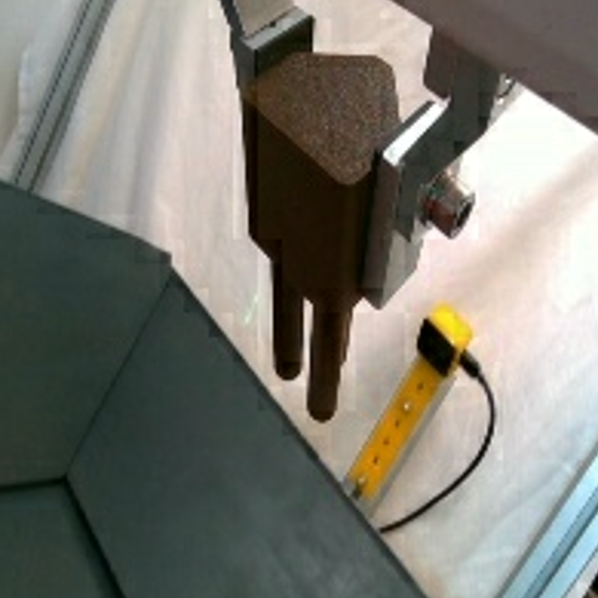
(1) How much deeper does point <111, 200> sit in the image than point <170, 345>?
Solution: Point <111, 200> sits 10 inches further back.
(2) what is distance of point <99, 10> to the camera
Solution: 33 inches from the camera.
(3) Point <378, 246> — depth?
Solution: It's roughly 5 inches from the lens.
(4) How far apart, point to point, are point <400, 553> and point <170, 345>?
Solution: About 13 inches, straight-line.
(5) the depth at point <185, 473>?
Solution: Depth: 19 inches.
(6) Which is farther away in this picture, point <19, 430> or point <400, 553>?
Solution: I'd go with point <400, 553>.
(7) How far is point <378, 246> away from point <99, 10>?
Solution: I'd say 35 inches.
(8) how far between point <111, 200> and point <185, 473>
Solution: 19 inches
